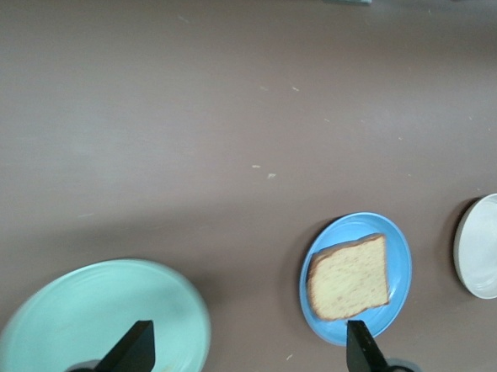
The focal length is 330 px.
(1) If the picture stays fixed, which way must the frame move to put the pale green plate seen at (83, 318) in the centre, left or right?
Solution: left
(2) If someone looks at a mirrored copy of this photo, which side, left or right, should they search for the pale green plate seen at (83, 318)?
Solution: right
